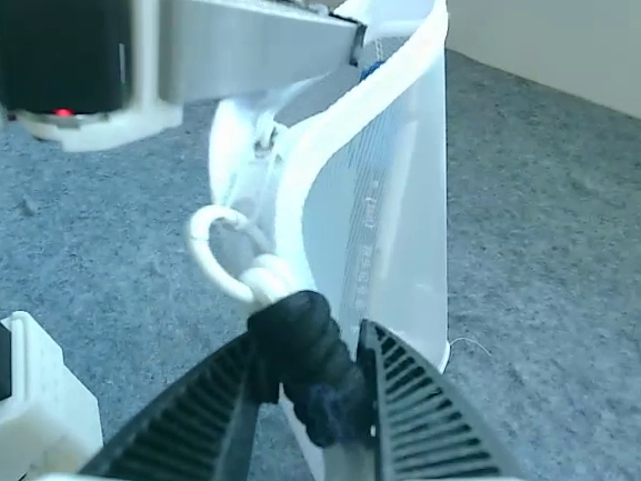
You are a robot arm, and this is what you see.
Let me know the depth of point x=170, y=212.
(1) 9.3 centimetres
(2) 19.1 centimetres
(3) 80.8 centimetres
(4) 39.3 centimetres
4
Hey, which is nearer the camera, point x=519, y=424 or point x=340, y=377?
(1) point x=519, y=424
(2) point x=340, y=377
2
Find the depth of point x=151, y=237.
(1) 24.2 centimetres
(2) 59.0 centimetres
(3) 15.5 centimetres
(4) 37.7 centimetres
4
